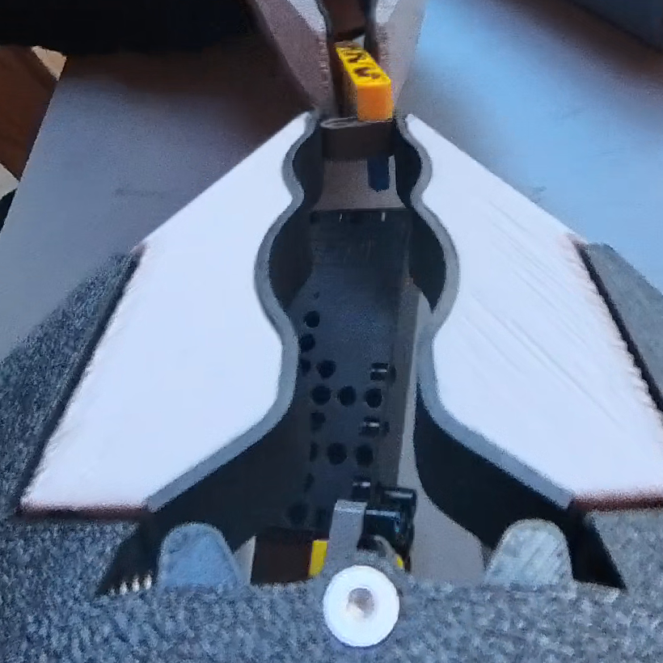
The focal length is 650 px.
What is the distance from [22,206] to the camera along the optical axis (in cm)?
32.6

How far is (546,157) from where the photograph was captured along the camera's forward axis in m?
0.242

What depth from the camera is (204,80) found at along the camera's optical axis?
1.087 feet

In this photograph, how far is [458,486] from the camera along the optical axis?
7.7 cm

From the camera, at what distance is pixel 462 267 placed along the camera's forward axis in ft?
0.302

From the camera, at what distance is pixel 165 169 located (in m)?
0.308

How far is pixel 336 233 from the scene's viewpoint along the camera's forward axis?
0.227 meters

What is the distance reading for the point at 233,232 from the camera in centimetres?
9.9

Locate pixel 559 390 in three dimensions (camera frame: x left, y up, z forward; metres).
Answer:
(-0.026, -0.006, 0.077)

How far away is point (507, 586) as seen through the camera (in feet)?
0.201
